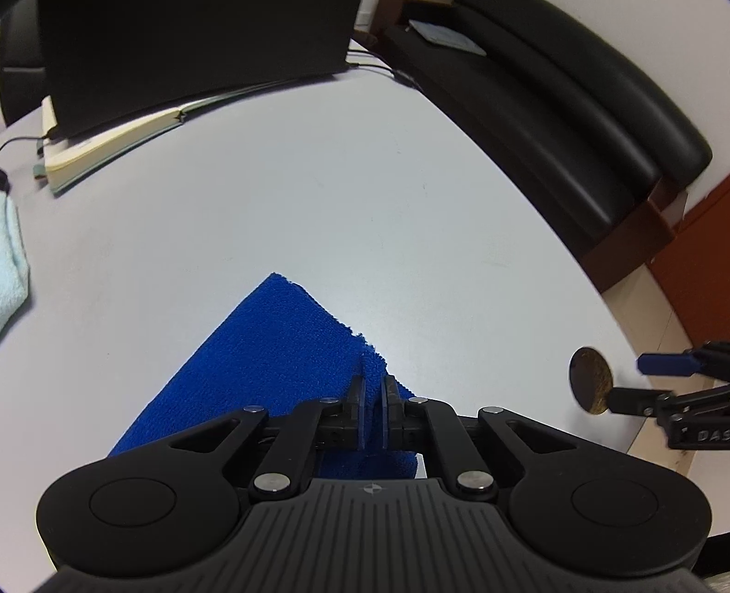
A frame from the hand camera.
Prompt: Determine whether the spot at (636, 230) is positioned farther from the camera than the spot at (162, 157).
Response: yes

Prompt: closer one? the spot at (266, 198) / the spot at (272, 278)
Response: spot at (272, 278)

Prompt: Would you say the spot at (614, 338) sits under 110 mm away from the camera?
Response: no

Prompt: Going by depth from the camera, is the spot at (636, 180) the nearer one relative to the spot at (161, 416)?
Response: no

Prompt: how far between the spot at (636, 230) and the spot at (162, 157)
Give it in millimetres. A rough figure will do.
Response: 1424

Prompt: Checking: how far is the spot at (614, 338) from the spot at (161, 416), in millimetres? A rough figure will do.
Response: 366

